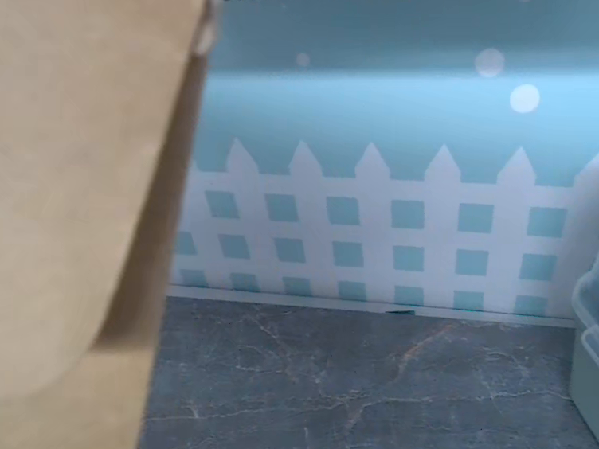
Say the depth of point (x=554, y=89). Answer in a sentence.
The picture puts point (x=554, y=89) at a depth of 38cm.
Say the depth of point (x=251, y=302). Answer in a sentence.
The picture puts point (x=251, y=302) at a depth of 58cm.
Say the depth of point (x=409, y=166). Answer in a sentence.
The picture puts point (x=409, y=166) at a depth of 45cm.
